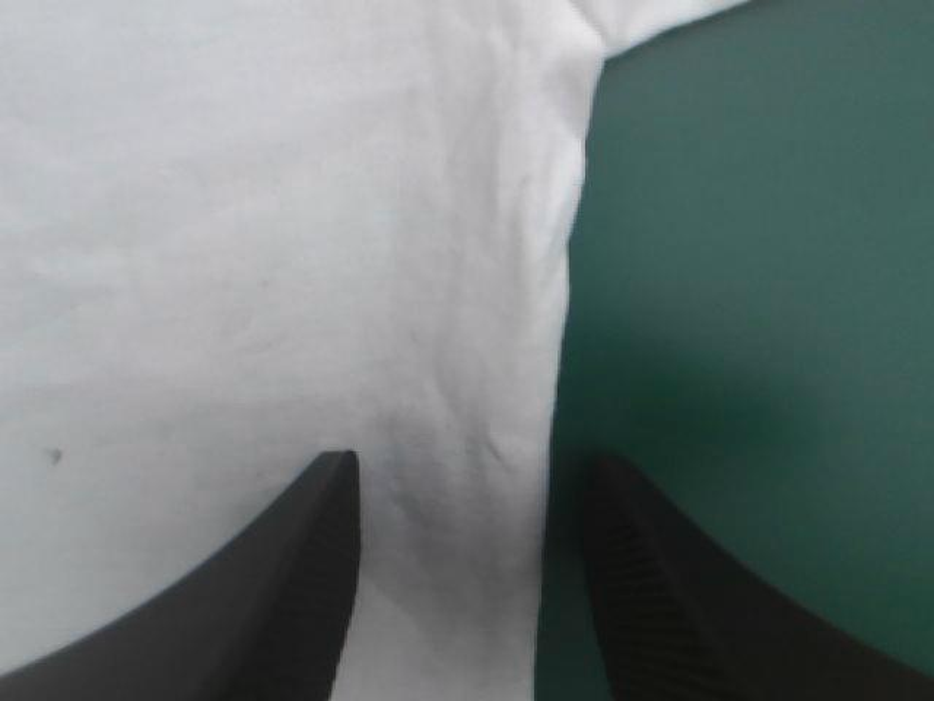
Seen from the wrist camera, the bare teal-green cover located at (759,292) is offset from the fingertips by 0.04m right.
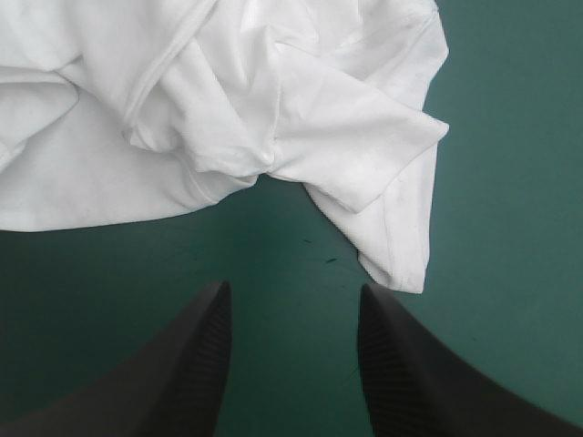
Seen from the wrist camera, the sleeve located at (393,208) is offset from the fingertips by 0.06m right.
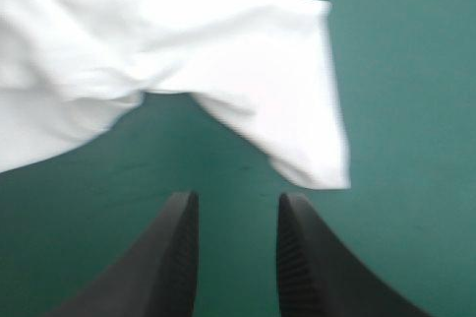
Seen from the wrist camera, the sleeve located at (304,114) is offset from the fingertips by 0.04m right.
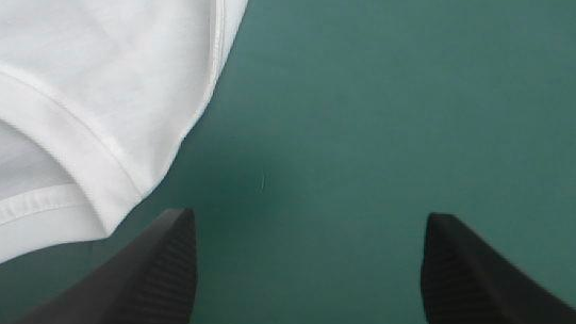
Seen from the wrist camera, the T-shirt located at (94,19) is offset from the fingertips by 0.10m left.
